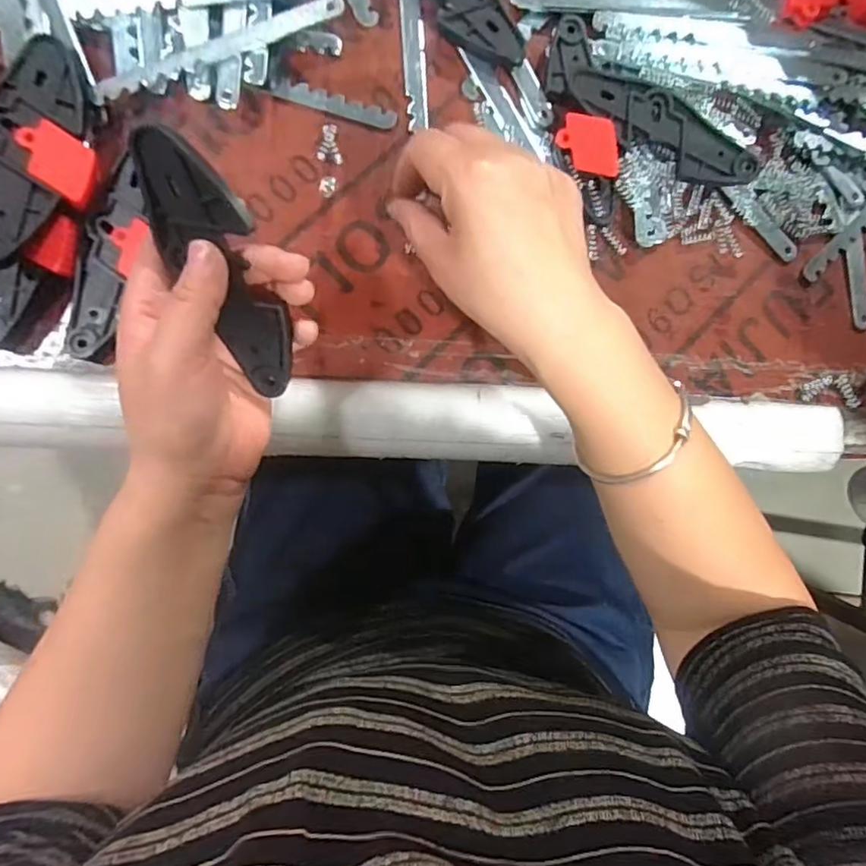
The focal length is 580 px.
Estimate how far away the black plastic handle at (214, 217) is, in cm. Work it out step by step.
Endpoints: (159, 124), (272, 400)
True span ≈ 13.9 cm
Apparent span = √((272 − 159)² + (400 − 124)²) = 298 px
Distance from the camera = focal length × true span ÷ apparent span = 580 × 13.9 ÷ 298 = 27.1 cm
